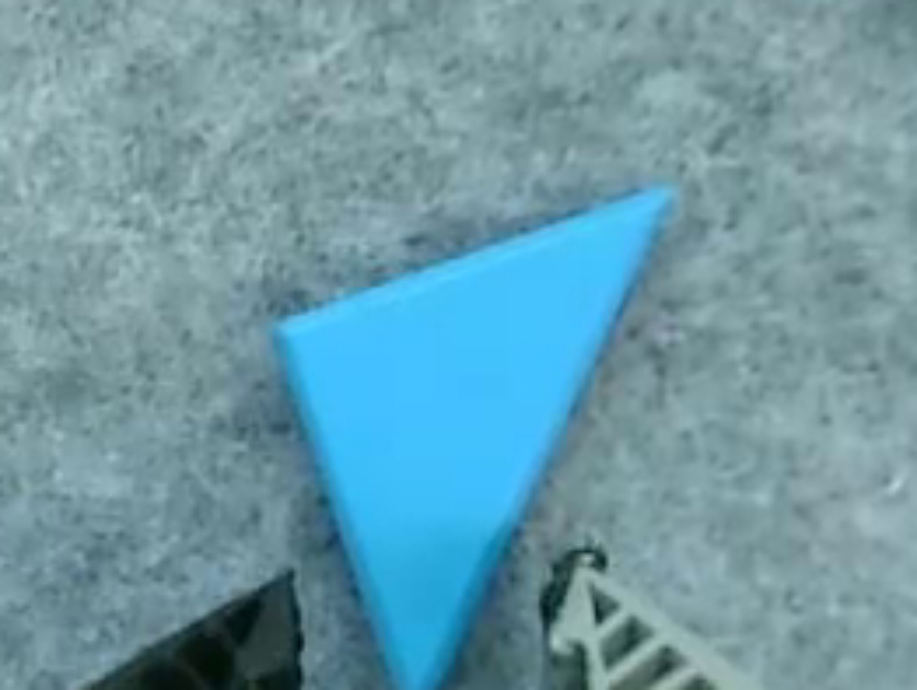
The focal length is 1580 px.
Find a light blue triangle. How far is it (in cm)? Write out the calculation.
Position in the image: (439, 380)
Edge pixels: (278, 334), (544, 460)
Apparent size = sqrt((544 - 278)**2 + (460 - 334)**2) = 294 px
Physical size ~ 2.4 cm
Depth = focal length * physical size / apparent size = 1580 * 2.4 / 294 = 12.9 cm
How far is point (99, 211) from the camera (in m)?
0.141
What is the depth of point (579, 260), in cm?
12.7
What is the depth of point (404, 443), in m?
0.128
